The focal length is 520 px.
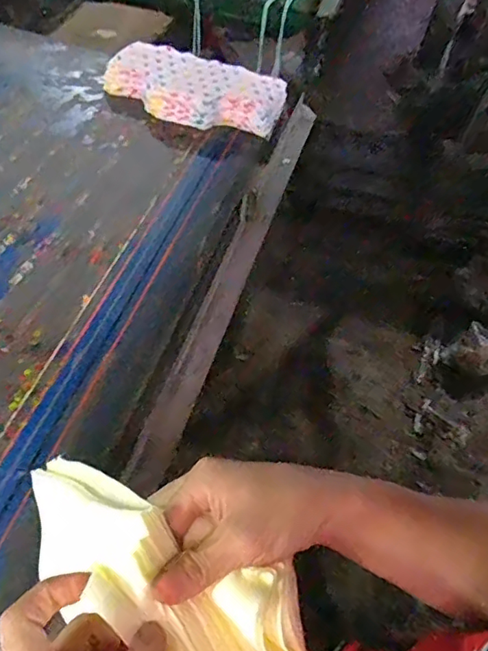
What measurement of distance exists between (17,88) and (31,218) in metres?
0.399

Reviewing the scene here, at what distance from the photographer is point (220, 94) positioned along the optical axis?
3.179 feet

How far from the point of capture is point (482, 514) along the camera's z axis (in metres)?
0.395

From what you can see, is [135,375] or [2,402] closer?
[2,402]

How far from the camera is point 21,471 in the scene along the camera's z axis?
0.569 meters

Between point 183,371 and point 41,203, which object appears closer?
point 183,371

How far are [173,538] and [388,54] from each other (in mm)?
1908

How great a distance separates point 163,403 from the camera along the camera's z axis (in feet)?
2.246

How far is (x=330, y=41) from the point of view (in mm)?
1849

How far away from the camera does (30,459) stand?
0.579 m

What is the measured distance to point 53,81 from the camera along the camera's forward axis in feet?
3.463

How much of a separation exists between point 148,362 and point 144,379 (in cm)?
2.3

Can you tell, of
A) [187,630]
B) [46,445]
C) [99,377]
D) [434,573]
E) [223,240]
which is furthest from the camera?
[223,240]

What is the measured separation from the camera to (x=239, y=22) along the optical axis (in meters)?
1.592

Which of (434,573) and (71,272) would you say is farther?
(71,272)

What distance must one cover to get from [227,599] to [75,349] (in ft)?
1.430

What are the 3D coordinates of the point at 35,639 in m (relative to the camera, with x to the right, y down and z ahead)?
(-0.099, 0.149, 0.247)

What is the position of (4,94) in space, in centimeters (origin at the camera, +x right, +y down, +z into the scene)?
(-46.7, -45.1, 101.4)

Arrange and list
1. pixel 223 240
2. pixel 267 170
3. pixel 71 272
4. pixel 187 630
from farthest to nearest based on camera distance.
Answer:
pixel 267 170, pixel 223 240, pixel 71 272, pixel 187 630

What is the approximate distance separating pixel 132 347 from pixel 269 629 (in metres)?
0.445

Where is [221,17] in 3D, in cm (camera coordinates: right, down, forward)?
(-7.0, -94.6, 159.7)

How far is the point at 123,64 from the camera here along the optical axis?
101.4 cm

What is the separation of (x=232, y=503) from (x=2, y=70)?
1.094m
